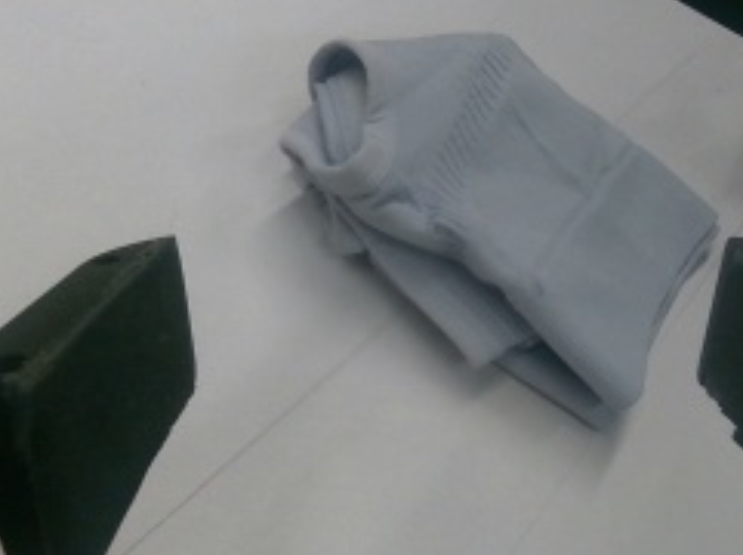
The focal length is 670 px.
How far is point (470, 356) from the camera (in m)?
0.251
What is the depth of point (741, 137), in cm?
41.3
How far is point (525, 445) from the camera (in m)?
0.255
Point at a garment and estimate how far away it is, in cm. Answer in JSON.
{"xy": [528, 223], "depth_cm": 27.3}
